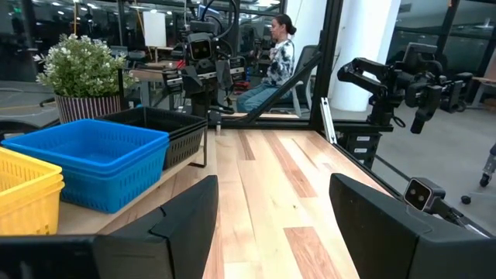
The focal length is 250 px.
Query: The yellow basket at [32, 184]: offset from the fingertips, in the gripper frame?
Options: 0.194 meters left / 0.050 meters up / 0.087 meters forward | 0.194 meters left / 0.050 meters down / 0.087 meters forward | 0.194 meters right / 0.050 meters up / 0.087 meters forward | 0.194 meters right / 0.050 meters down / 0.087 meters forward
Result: 0.194 meters left / 0.050 meters down / 0.087 meters forward
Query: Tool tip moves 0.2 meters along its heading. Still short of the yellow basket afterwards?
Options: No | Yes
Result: No
